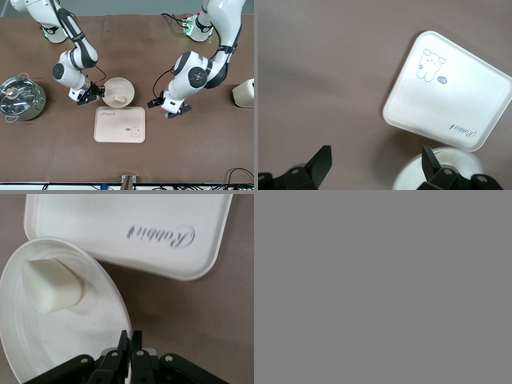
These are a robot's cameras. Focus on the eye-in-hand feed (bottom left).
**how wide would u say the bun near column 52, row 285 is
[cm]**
About 5.9 centimetres.

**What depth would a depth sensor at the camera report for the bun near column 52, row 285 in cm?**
About 17.7 centimetres.

